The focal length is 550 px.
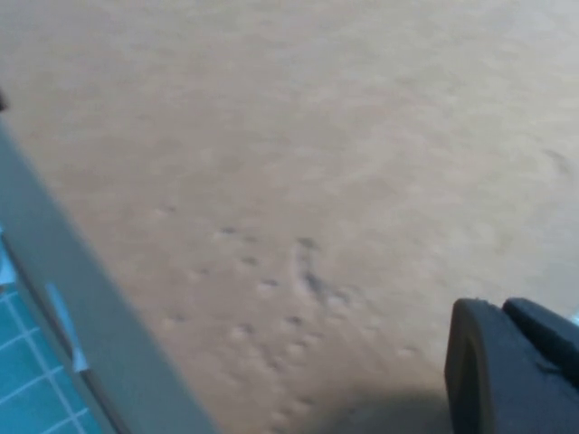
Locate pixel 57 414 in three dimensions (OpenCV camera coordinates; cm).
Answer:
(-16.2, 13.7, 39.6)

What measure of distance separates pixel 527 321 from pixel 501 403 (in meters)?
0.031

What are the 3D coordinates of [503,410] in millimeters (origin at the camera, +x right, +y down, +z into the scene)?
(30, 25, 74)

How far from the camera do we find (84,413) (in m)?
0.398

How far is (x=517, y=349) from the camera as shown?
0.092 metres

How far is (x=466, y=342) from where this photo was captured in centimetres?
10.4

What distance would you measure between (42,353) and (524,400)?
0.415m

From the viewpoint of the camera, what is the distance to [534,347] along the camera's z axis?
9.4cm

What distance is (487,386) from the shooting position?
81mm

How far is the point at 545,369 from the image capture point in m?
0.087

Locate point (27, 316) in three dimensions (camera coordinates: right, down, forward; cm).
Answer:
(-20.3, 7.4, 43.8)

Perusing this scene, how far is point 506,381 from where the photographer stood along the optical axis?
0.082m

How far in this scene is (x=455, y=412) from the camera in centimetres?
10.9

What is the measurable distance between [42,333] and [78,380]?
0.058 m

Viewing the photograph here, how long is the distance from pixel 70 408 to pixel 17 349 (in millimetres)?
65

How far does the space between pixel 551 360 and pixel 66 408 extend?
38.5 cm

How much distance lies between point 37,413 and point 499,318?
1.251 feet

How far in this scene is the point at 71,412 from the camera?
39.8 cm
